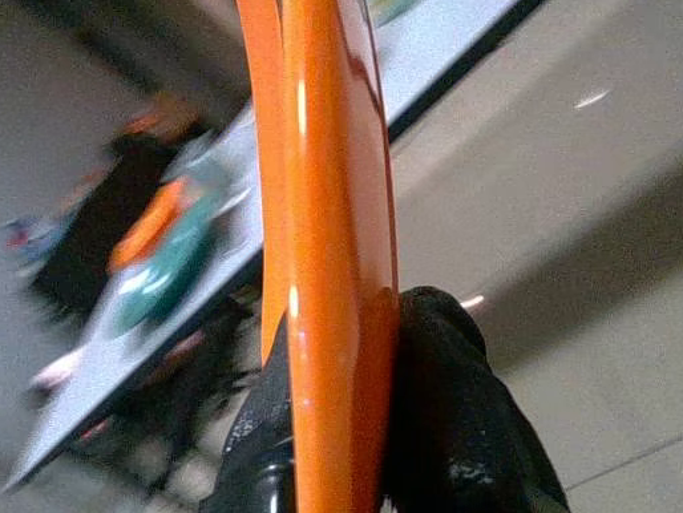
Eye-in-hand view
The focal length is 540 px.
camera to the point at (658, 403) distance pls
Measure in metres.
0.859

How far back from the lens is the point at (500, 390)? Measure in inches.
2.7

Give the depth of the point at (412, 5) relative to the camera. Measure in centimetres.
61.3

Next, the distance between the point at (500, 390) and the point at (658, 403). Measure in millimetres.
948

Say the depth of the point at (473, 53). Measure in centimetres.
43.7

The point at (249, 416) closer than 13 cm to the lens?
yes

